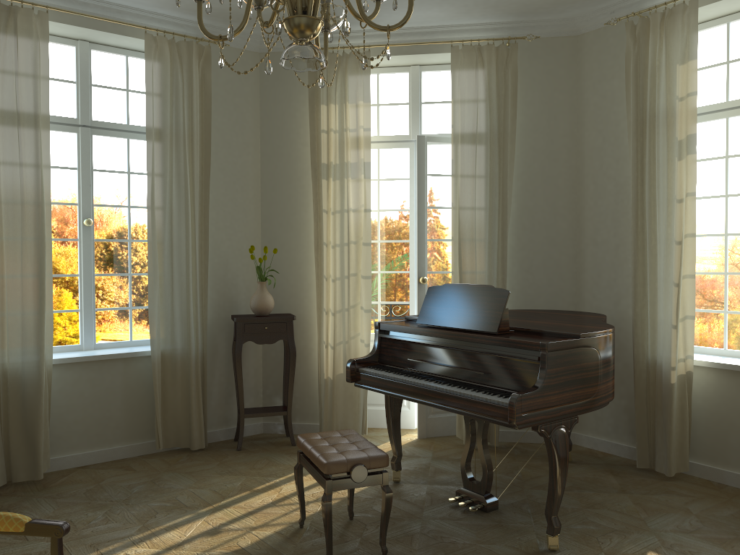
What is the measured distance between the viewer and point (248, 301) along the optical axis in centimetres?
583

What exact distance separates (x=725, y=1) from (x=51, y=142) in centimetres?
516

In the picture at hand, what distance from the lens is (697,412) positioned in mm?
4680

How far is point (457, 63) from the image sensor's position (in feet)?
17.8

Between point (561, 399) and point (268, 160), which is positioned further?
point (268, 160)

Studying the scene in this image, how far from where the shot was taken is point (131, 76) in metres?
5.48

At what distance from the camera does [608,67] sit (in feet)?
17.1

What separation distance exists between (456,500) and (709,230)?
2.82 m

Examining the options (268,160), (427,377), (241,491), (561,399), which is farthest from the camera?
(268,160)

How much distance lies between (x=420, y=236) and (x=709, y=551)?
318 centimetres

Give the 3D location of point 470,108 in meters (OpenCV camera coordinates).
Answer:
(0.85, -1.43, 5.42)

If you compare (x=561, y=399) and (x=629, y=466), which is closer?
(x=561, y=399)

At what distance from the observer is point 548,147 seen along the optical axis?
5493 mm

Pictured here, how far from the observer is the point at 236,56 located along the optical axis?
18.7ft

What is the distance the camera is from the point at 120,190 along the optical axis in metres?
5.45

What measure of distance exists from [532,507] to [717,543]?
1.04m

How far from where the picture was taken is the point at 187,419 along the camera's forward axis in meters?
5.35

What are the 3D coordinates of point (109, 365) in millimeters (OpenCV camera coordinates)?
(-2079, 701, 5115)

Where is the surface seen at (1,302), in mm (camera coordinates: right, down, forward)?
(-2612, 177, 4537)

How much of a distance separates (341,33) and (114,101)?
4307 millimetres

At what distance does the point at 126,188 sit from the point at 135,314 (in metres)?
1.09

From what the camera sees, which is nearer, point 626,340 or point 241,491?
point 241,491

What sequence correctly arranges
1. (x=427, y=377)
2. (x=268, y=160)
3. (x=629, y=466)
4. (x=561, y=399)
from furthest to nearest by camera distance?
(x=268, y=160) > (x=629, y=466) > (x=427, y=377) > (x=561, y=399)
